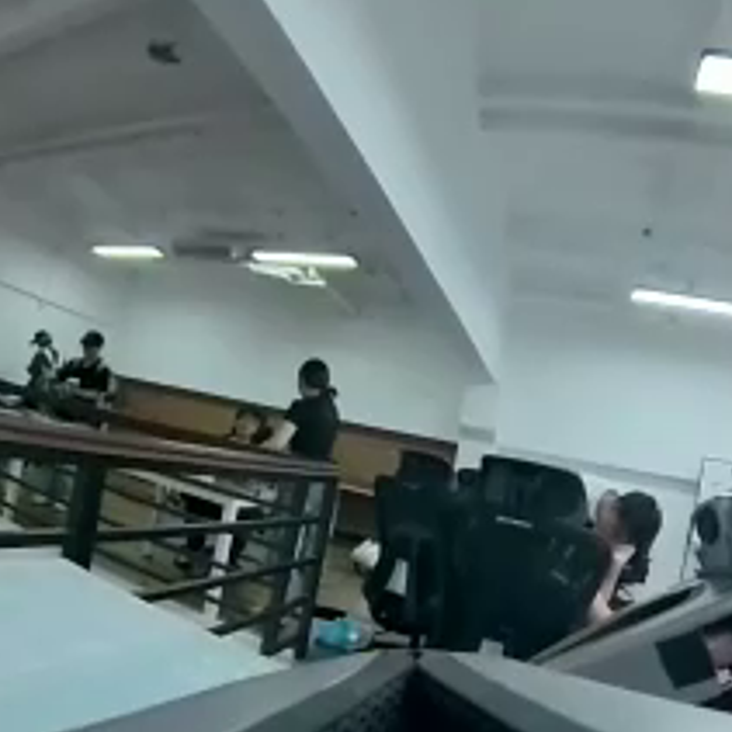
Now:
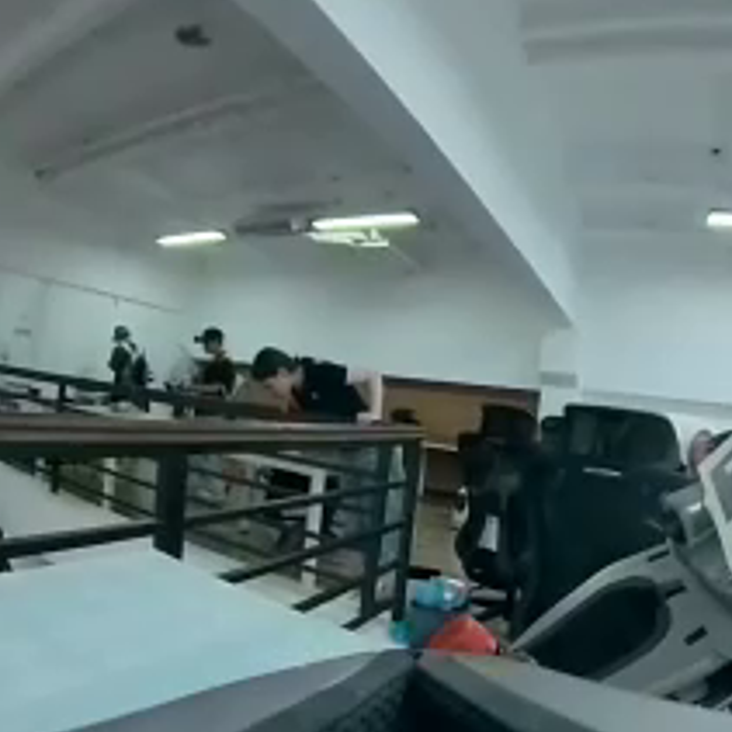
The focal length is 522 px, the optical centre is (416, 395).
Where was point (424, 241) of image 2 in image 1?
[360, 285]
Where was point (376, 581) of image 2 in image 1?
[282, 616]
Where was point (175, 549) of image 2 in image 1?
[84, 561]
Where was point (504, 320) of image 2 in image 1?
[427, 372]
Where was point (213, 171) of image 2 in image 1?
[159, 187]
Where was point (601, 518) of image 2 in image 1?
[510, 568]
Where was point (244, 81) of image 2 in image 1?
[205, 104]
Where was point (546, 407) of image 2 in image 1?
[462, 459]
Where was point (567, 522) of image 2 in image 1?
[475, 570]
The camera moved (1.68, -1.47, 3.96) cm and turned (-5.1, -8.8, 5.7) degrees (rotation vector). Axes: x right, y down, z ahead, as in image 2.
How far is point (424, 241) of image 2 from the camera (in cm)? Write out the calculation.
Match in image 1: (360, 285)
Lens distortion: small
Without the rotation = (360, 285) rotated by (5.1, 8.8, -5.7) degrees = (427, 239)
Parallax in x = 427 − 424 = 3 px, too small to triangulate
Estimated depth ≈ 585.7 cm
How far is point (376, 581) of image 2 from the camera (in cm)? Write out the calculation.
Match in image 1: (282, 616)
Lens distortion: too large to triangulate
Estimated depth ≈ 229.4 cm
